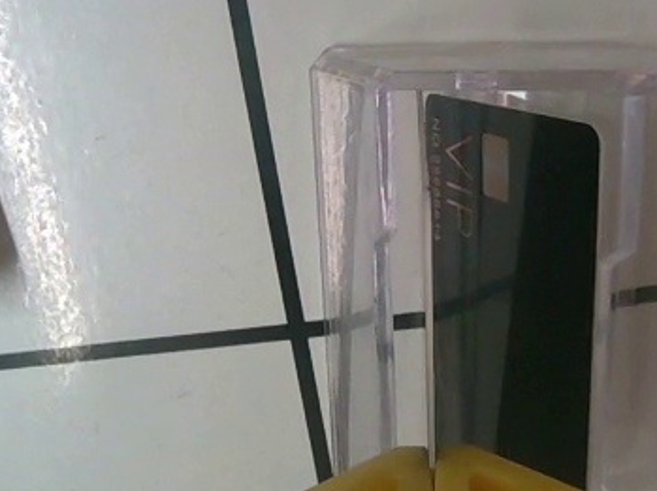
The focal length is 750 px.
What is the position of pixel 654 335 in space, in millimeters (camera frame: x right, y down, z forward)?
(72, 20, 159)

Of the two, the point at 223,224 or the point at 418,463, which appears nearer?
the point at 418,463

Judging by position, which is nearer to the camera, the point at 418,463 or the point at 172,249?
the point at 418,463

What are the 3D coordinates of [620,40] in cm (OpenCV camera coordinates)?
(5.8, -4.1, 14.1)

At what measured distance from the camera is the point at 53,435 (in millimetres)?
189

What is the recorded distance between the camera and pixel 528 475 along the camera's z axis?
0.080 m

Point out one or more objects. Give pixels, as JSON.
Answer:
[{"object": "dark card", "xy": [522, 290]}]

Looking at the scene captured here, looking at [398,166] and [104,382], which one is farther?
[104,382]

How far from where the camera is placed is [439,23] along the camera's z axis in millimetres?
146

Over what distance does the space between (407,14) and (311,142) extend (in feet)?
0.108

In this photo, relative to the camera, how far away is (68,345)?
181mm

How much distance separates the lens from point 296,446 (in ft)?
0.591

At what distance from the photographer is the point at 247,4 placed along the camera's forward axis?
151 millimetres

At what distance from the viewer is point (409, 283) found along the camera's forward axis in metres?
0.161

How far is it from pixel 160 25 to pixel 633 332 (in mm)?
120

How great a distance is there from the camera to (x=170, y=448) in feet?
0.607

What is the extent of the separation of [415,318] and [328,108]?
1.95 inches
